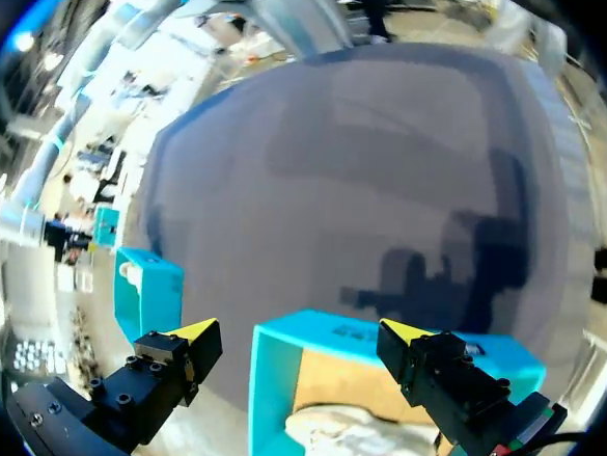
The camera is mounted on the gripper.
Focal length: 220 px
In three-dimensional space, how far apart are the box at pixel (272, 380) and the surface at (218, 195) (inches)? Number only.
17.7
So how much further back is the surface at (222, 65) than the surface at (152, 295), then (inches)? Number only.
72.6
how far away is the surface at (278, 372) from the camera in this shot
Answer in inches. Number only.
11.4
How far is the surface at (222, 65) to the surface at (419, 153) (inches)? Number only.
126.9
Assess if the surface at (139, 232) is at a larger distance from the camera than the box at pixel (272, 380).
yep
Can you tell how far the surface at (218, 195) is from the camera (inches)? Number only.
21.3
